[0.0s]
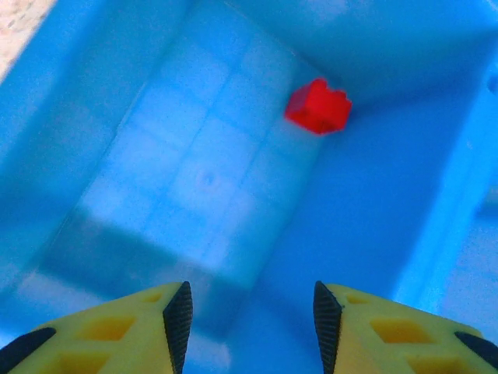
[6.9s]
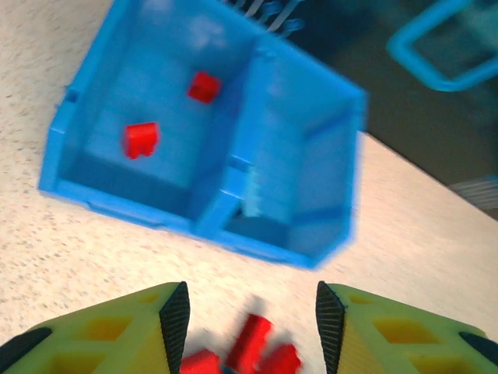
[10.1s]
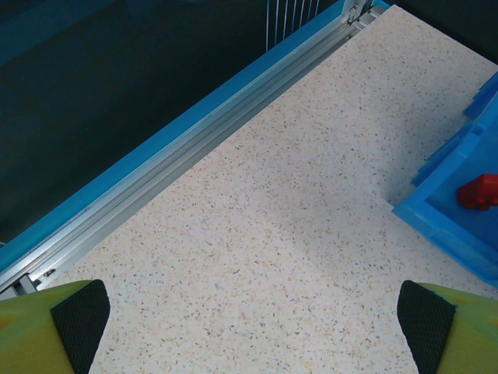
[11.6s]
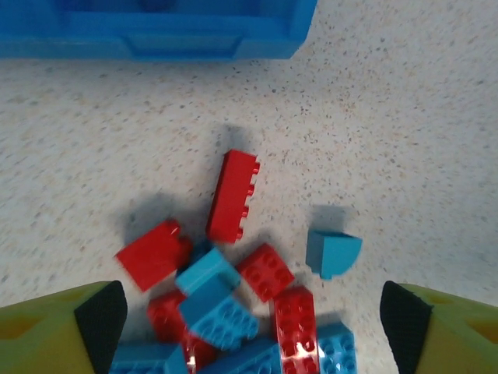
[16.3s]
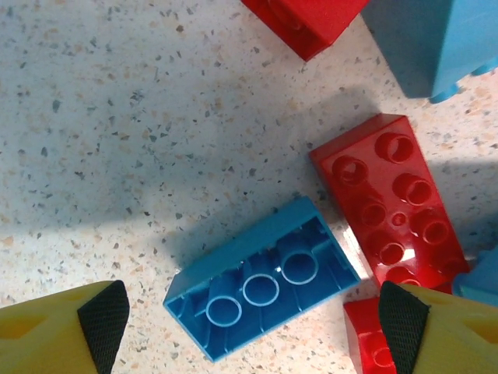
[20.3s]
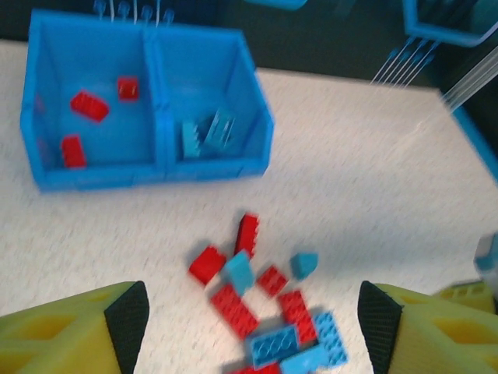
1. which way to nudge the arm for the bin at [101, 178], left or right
Left
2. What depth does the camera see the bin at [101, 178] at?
15.0 inches
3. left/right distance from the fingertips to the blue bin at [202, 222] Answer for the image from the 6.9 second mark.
2.0 inches to the left
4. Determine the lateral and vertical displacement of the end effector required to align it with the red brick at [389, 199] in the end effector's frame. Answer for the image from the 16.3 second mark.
1.8 inches to the right; 0.9 inches up
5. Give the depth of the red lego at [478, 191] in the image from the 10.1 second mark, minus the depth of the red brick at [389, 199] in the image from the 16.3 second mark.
8.6 inches
